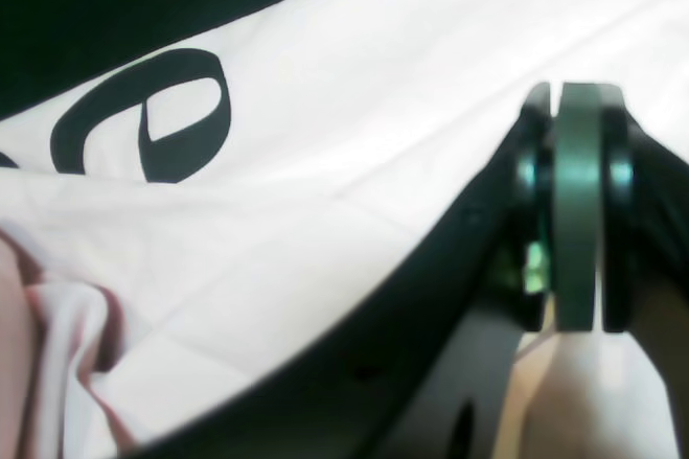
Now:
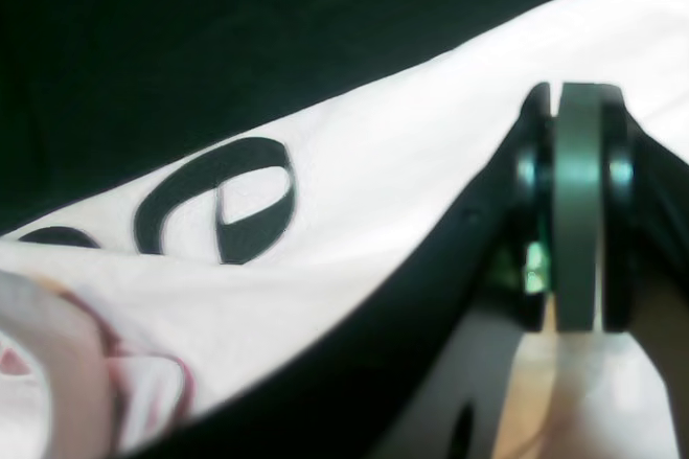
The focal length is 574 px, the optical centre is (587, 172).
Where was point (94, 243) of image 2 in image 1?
[13, 163]
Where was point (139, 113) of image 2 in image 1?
[58, 25]
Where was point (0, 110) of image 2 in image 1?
out of view
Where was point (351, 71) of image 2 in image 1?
out of view
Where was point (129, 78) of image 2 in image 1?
out of view
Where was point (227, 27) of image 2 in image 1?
out of view
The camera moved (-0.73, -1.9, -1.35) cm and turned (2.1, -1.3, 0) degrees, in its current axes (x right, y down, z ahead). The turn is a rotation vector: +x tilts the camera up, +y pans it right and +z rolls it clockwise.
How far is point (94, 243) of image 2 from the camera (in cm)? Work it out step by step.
Match in image 1: (13, 163)
Lens distortion: too large to triangulate
Estimated depth ≈ 18.8 cm
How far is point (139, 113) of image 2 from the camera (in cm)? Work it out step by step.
Match in image 1: (58, 25)
Lens distortion: too large to triangulate
Estimated depth ≈ 19.5 cm
